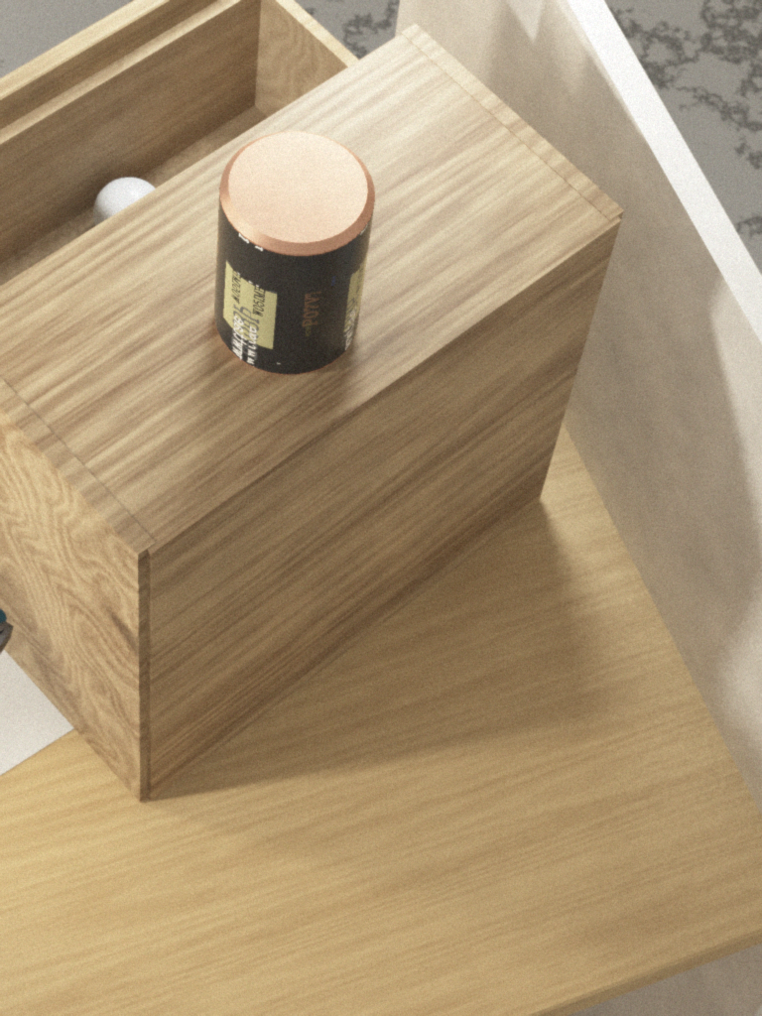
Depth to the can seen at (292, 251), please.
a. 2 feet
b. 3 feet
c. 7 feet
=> b. 3 feet
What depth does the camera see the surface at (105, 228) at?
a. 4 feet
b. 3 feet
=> a. 4 feet
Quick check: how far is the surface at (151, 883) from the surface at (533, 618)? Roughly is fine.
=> 1 foot
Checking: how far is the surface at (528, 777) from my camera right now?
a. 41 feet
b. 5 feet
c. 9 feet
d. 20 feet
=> b. 5 feet
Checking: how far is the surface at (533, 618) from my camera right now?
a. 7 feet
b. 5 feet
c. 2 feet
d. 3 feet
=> b. 5 feet
